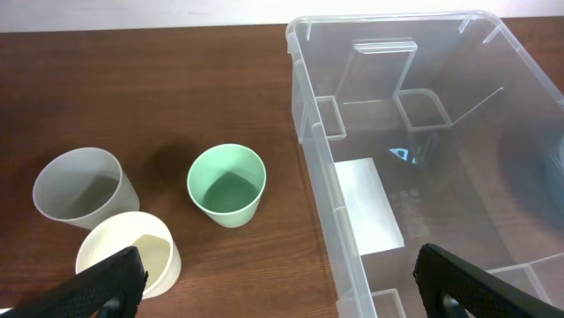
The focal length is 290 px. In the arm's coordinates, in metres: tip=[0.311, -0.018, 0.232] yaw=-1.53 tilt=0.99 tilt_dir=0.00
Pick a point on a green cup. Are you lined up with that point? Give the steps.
Green cup: at (226, 182)
Going straight down, the gripper lands at: (266, 306)
Offset right in the picture ≈ -0.056 m
Offset up in the picture ≈ 0.135 m
Picture right, in the arm's axes = (cos(yaw), sin(yaw)) = (cos(-1.53), sin(-1.53)) = (0.041, -0.999)
Picture up, in the arm's axes = (-sin(yaw), cos(yaw)) = (0.999, 0.041)
Move = offset right · picture right + offset up · picture up = -0.056 · (0.041, -0.999) + 0.135 · (0.999, 0.041) = (0.133, 0.061) m
Goal = tip + move = (0.311, -0.018) + (0.133, 0.061) = (0.444, 0.043) m
Distance to move = √(0.133² + 0.061²) = 0.146 m
Lined up (within 0.02 m)? 0.146 ≥ 0.02, so no
